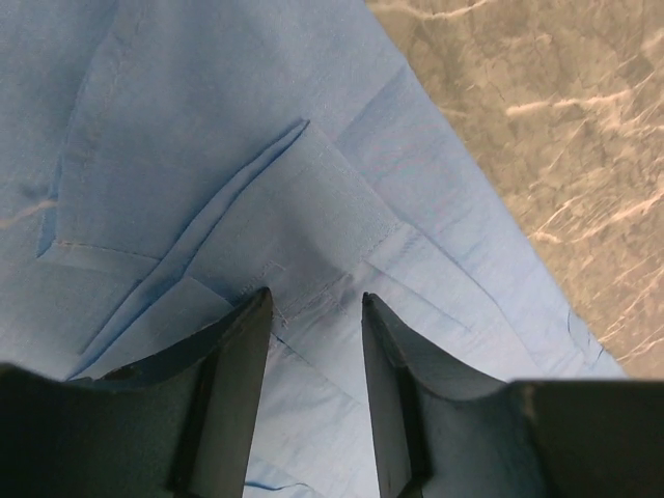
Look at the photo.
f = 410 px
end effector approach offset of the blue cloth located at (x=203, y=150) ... 0.010m
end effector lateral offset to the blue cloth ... left 0.029m
